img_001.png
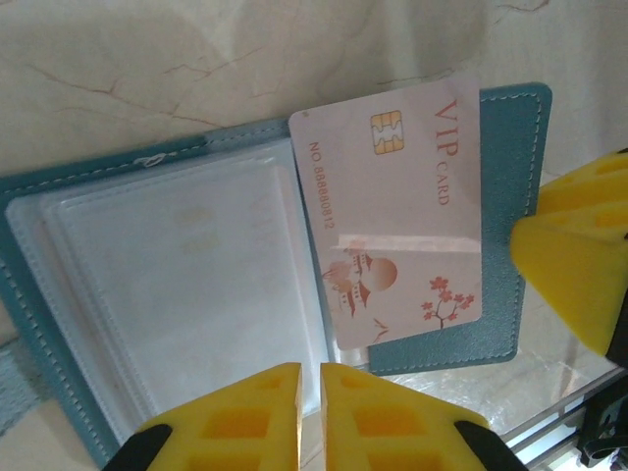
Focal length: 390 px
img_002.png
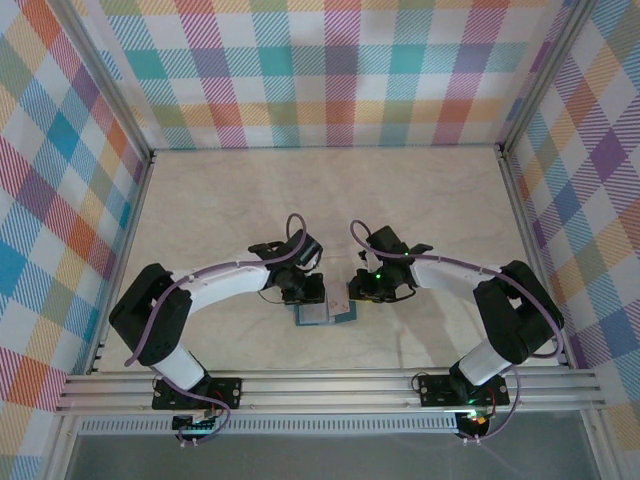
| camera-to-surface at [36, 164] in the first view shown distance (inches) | 3.6 |
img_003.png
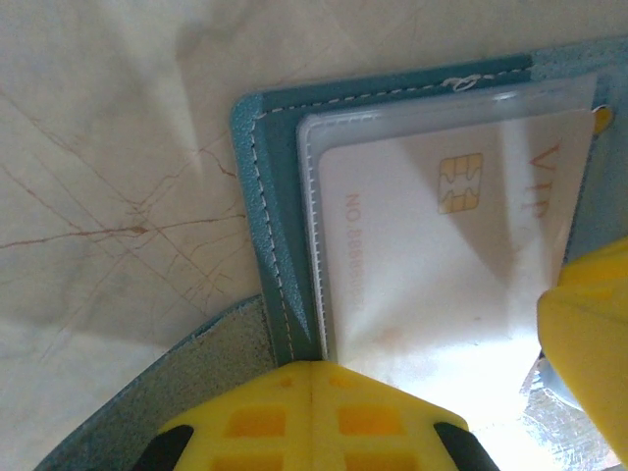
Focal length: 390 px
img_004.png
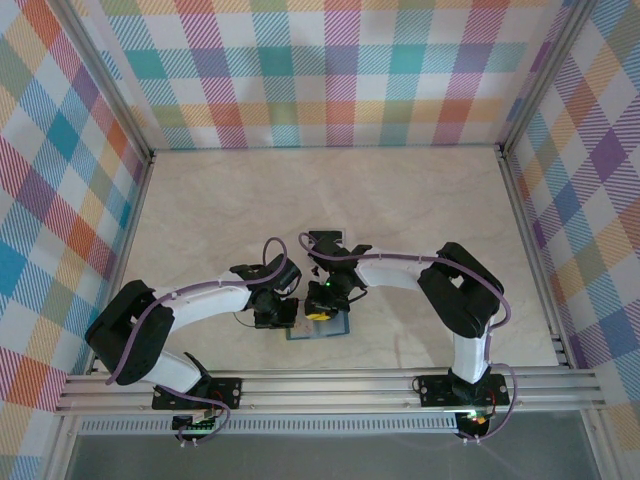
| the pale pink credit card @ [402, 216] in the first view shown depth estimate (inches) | 4.6 |
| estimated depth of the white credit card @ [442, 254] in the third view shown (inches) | 3.3 |
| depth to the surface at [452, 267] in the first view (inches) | 5.0 |
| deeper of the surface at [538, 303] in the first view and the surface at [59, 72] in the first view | surface at [538, 303] in the first view |
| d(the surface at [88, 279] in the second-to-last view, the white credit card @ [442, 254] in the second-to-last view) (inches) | 2.8 |
